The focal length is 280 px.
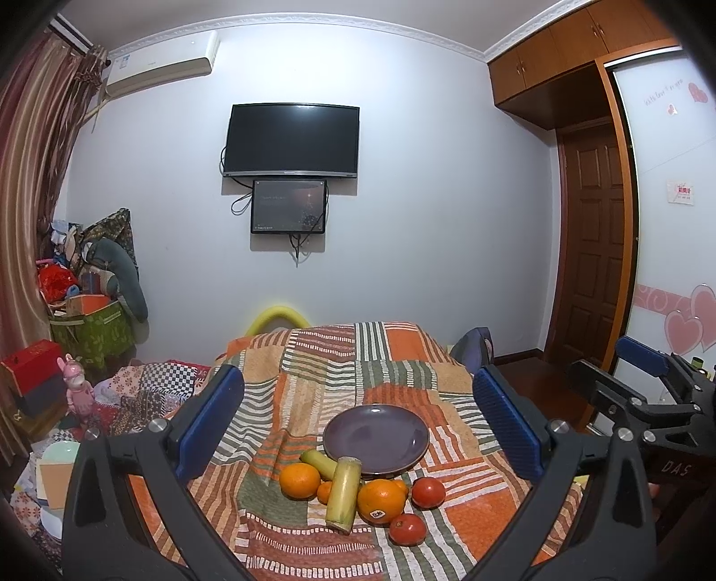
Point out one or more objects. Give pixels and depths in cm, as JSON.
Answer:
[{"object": "round purple ceramic plate", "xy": [375, 436], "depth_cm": 46.7}]

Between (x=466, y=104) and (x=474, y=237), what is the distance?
0.959 m

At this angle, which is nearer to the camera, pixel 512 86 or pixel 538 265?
pixel 512 86

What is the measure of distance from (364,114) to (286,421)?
1.578 m

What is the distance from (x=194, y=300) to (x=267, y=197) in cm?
71.5

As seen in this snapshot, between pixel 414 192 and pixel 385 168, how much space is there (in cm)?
22.2

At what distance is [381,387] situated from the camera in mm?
627

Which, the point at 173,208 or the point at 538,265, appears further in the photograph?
the point at 538,265

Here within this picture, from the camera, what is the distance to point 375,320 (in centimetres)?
163.2

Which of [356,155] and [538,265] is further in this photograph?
[538,265]

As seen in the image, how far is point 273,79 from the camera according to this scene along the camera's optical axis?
1.224 m

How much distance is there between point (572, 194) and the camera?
1.599 meters

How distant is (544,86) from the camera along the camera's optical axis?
1.061 meters

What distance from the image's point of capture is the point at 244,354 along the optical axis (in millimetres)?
705

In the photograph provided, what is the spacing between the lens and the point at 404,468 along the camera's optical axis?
36.8 centimetres

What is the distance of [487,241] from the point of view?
5.615 ft

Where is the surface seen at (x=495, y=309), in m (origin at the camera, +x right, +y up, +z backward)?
(0.998, -0.158, -1.836)

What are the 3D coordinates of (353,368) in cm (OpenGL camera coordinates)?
(-1.4, -21.6, -72.5)
